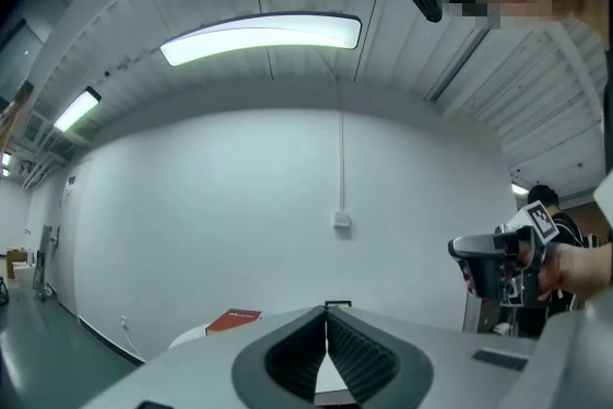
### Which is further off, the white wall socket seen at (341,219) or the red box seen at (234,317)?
white wall socket

